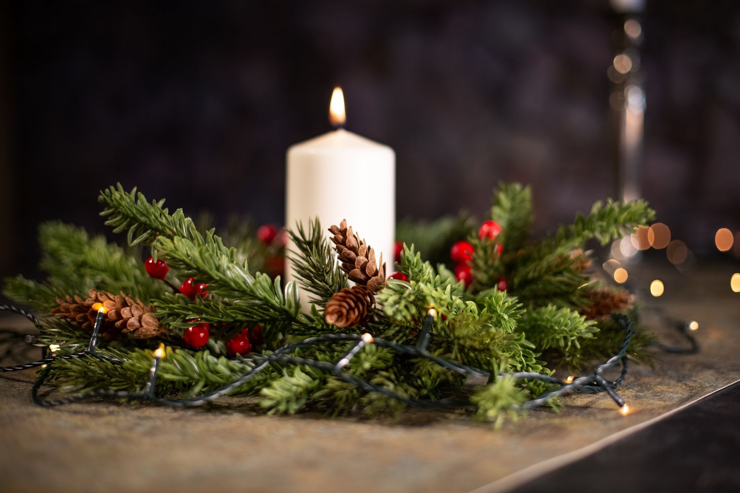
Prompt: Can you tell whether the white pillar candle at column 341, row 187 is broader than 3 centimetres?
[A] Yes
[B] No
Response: A

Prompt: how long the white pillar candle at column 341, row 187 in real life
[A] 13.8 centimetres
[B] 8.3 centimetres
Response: A

